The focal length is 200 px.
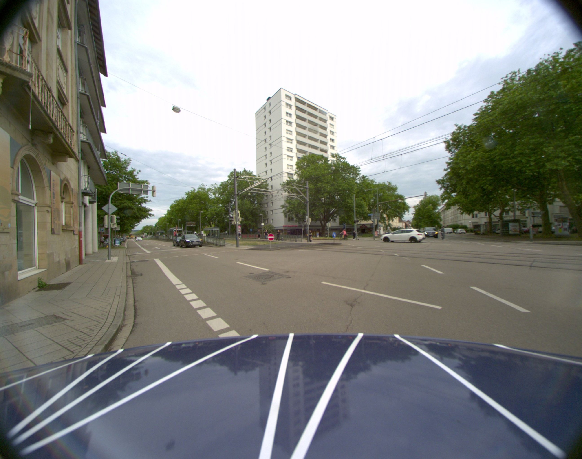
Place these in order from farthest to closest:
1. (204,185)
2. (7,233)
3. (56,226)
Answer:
(204,185)
(56,226)
(7,233)

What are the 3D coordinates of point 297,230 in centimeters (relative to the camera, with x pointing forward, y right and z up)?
(6523, 184, 57)

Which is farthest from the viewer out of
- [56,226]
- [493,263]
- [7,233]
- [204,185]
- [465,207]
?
[204,185]

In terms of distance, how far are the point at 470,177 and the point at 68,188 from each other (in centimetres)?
3276

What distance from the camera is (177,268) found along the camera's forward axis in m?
10.6

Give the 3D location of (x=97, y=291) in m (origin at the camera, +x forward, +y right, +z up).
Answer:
(6.35, -6.05, -1.86)

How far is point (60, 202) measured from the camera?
8.10m

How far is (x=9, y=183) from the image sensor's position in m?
4.73

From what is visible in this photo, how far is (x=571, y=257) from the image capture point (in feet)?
32.1

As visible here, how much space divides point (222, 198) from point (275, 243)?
5003 centimetres

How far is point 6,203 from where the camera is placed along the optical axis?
4.67 meters

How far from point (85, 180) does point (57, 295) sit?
42.0 ft

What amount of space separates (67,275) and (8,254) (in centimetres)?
518

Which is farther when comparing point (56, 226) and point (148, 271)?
point (148, 271)

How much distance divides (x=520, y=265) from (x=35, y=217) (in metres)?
17.4

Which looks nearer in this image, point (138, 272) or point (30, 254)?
point (30, 254)

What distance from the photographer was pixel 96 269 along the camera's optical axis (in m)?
10.3

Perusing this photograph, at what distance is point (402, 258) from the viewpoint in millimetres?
10724

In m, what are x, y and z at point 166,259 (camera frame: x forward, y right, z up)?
(14.37, -8.85, -1.93)

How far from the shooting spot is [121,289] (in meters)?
6.76

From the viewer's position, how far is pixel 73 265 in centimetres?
980

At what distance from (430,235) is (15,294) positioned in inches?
954

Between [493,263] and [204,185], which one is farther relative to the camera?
[204,185]
